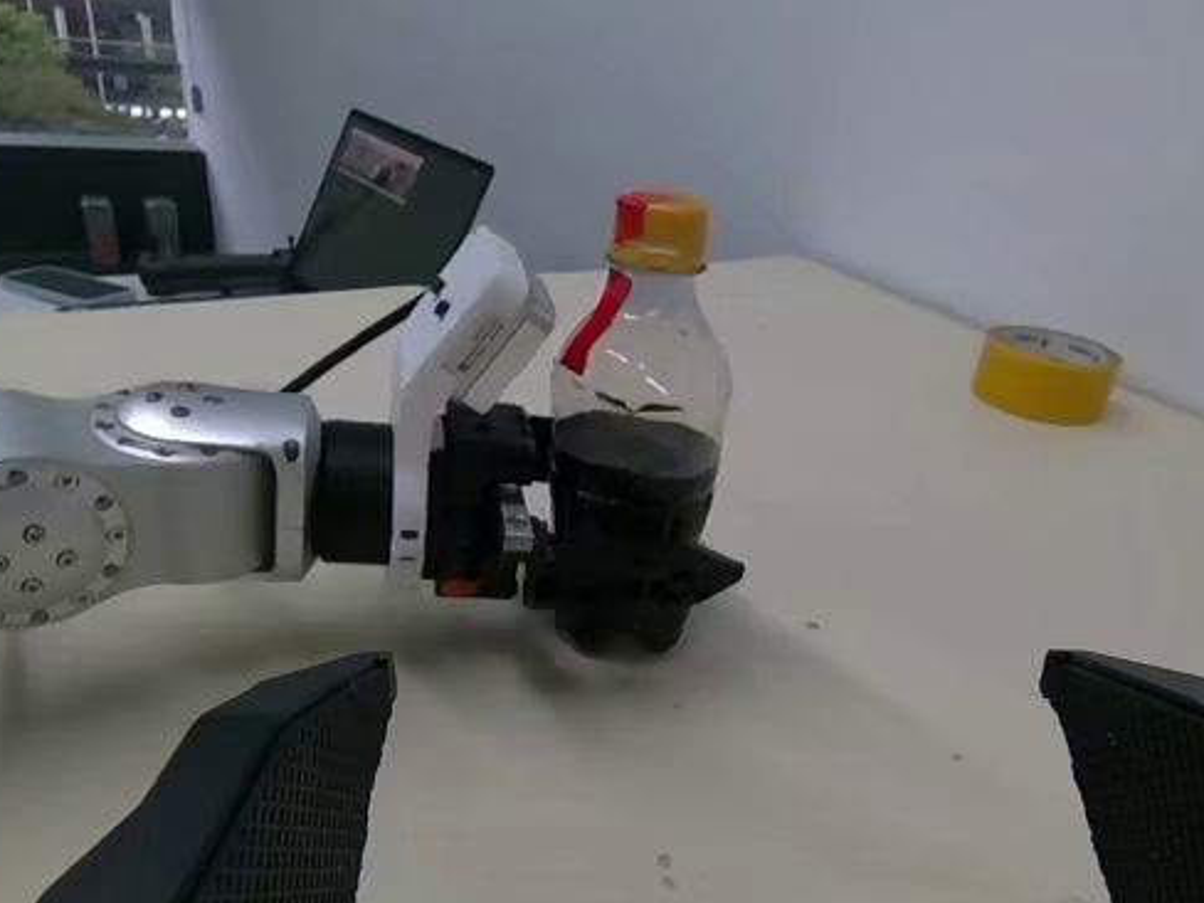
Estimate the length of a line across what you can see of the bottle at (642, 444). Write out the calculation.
Real size ≈ 15.3 cm
Edges: (642, 193), (642, 645)
Size in pixels = 645 - 193 = 452 px
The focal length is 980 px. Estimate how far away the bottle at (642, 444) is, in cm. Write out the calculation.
Depth = focal length * real size / size in pixels = 980 * 15.3 / 452 = 33.2 cm
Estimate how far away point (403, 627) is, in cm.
35.8
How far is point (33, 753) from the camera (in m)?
0.286
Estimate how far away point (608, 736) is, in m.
0.320
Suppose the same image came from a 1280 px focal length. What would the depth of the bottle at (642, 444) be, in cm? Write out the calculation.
Depth = focal length * real size / size in pixels = 1280 * 15.3 / 452 = 43.3 cm
